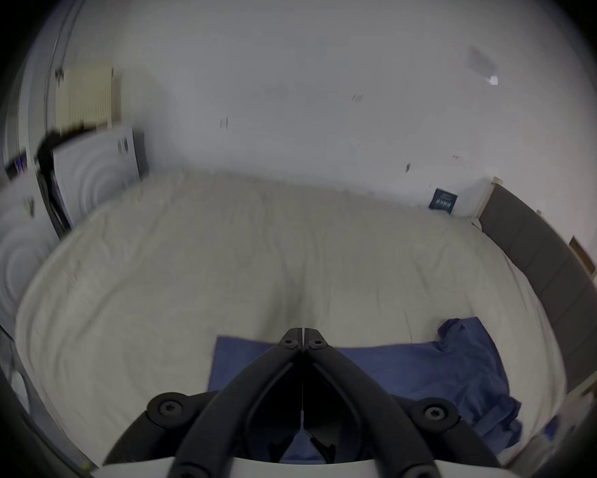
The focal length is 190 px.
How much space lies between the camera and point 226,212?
60.5 cm

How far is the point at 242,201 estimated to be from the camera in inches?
26.79

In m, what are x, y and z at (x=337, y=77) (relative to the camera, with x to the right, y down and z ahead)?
(0.166, -0.735, 0.668)

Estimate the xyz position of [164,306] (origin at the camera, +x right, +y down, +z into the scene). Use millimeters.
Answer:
(-269, 131, 313)

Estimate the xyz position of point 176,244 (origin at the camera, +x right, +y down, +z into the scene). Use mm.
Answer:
(-326, 13, 454)

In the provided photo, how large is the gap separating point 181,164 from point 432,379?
1427mm

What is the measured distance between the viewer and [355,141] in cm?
84.0

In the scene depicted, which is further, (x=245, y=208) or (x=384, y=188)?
(x=384, y=188)

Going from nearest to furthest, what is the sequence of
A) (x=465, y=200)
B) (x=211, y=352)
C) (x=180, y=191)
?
1. (x=211, y=352)
2. (x=180, y=191)
3. (x=465, y=200)

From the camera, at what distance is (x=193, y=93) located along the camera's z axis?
748 mm

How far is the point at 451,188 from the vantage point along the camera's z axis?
876mm

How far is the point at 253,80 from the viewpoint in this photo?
0.710 metres

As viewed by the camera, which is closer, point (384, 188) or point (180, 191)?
point (180, 191)

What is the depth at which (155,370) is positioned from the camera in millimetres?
215

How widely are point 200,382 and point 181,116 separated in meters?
1.200

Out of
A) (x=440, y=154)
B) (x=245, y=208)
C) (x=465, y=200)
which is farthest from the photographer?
(x=465, y=200)

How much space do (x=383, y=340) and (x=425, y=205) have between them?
3.138 ft

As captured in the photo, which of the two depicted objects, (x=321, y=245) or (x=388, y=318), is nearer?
(x=388, y=318)

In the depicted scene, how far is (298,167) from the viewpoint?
3.120 feet

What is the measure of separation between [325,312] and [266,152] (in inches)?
33.28

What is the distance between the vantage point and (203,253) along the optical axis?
44.3cm

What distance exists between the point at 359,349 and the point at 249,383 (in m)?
0.312
